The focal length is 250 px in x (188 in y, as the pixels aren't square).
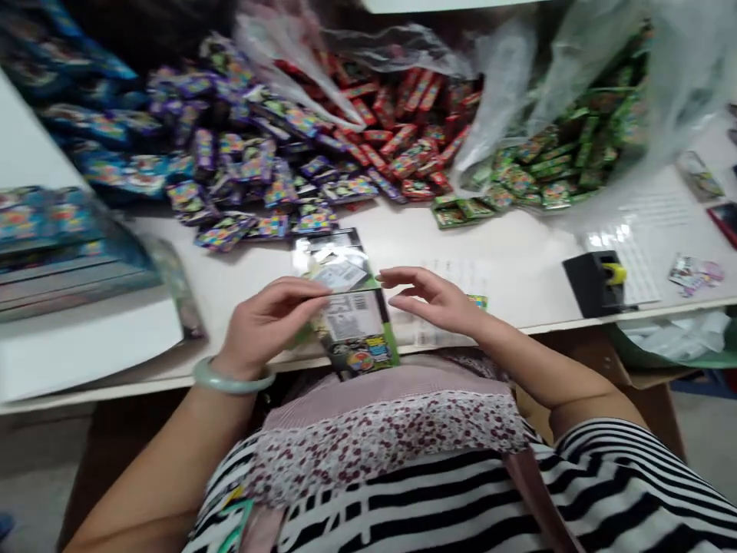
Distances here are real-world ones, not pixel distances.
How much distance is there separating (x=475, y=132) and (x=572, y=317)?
1.389 ft

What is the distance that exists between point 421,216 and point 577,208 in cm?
30.7

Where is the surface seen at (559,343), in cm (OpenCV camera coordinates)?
(55.9, 26.2, 61.6)

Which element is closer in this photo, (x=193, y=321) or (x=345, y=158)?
(x=193, y=321)

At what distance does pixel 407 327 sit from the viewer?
1.239 feet

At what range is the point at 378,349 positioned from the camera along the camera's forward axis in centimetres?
32.3

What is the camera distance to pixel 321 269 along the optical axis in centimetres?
41.0

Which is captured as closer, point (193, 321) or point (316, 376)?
point (193, 321)

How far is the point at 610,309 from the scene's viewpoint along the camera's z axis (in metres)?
0.335

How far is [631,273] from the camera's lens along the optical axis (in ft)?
1.269

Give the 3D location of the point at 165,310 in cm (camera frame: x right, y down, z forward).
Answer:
(-23.3, 5.5, 36.1)

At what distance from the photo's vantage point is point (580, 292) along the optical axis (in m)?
0.377

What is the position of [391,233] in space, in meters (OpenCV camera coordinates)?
(0.043, -0.100, 0.433)

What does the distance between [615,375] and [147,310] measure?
0.854 m

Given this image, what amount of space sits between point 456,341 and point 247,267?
352 millimetres

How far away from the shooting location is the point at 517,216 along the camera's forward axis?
0.440m

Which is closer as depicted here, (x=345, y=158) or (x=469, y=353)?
(x=469, y=353)

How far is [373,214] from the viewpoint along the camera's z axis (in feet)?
1.471

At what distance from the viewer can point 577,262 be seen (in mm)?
385

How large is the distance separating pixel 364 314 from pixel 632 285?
20.86 inches

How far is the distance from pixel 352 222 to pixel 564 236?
41.9 cm
